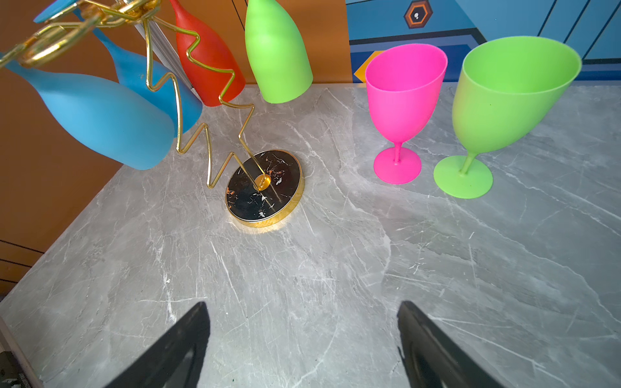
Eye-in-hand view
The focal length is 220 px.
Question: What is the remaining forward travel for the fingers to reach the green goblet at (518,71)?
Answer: 19.3 cm

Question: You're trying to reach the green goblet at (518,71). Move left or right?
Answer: right

